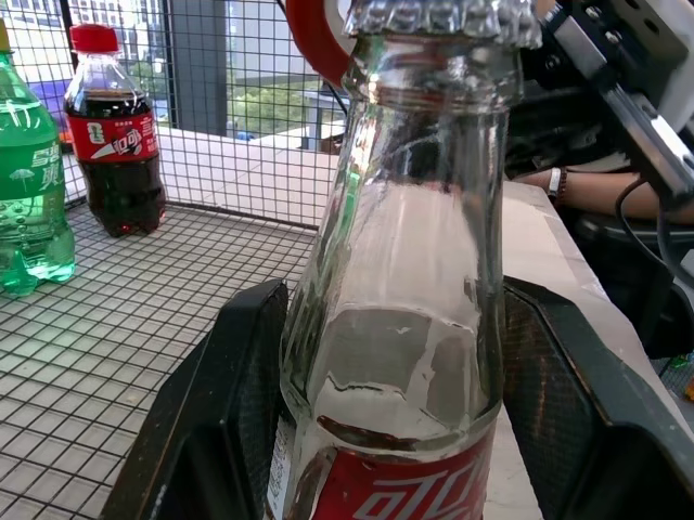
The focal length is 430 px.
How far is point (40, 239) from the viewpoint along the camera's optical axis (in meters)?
0.268

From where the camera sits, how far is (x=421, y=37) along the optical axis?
6.6cm

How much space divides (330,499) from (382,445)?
0.015 meters

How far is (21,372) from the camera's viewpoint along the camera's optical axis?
221 millimetres

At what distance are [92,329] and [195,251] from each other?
110 mm

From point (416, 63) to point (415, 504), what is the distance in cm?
7.5

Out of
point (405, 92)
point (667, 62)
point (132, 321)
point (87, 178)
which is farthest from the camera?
point (87, 178)

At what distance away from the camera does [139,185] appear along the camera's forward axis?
13.41 inches

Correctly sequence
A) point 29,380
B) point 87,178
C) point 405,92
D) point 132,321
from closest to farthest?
point 405,92 → point 29,380 → point 132,321 → point 87,178

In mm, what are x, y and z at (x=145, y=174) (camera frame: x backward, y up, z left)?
(-342, 68, 161)

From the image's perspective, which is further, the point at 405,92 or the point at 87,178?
the point at 87,178

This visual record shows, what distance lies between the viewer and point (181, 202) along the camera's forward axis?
0.423 metres

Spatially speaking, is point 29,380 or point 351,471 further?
point 29,380

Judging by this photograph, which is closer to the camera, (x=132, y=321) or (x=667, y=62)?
(x=667, y=62)

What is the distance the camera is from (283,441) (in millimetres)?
84

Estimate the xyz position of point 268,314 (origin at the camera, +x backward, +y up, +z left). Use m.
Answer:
(-0.082, -0.010, 0.015)

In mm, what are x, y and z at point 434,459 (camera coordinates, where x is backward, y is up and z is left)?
(-74, -35, -15)

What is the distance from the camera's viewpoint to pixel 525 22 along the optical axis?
2.67 inches

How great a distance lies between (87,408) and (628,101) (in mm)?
254

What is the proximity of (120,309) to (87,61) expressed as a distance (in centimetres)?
18.4

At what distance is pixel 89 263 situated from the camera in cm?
31.7

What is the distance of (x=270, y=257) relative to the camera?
1.153ft

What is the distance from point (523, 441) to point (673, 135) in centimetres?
10.8
